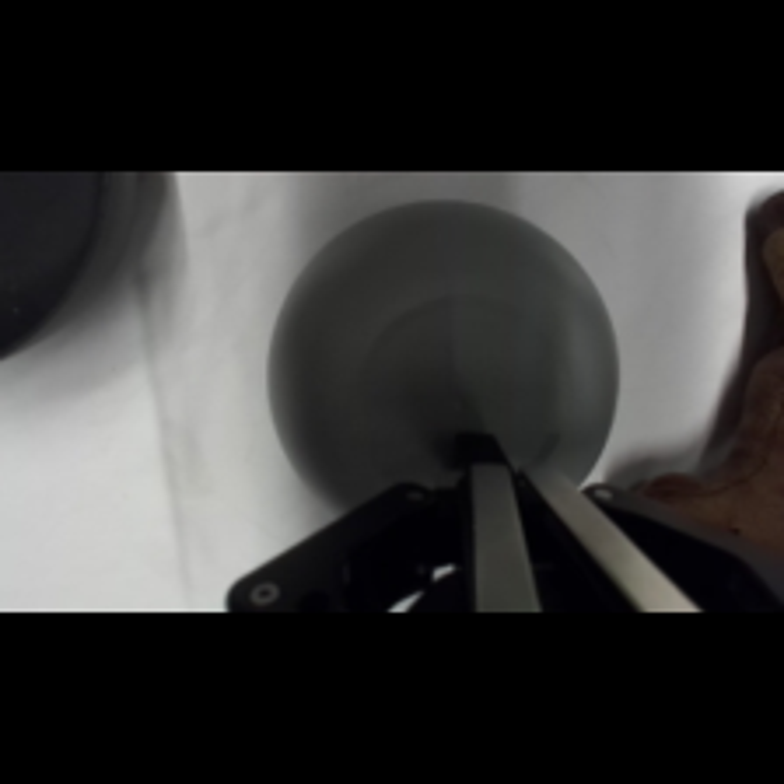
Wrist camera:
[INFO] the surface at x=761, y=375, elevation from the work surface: 2.0 centimeters
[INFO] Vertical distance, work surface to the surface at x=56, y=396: 0.0 centimeters
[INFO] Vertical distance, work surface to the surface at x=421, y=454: 6.9 centimeters
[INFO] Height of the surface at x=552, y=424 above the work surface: 6.3 centimeters
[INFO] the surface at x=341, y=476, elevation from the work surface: 5.7 centimeters
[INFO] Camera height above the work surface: 22.3 centimeters
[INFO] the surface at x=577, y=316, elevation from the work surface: 4.8 centimeters
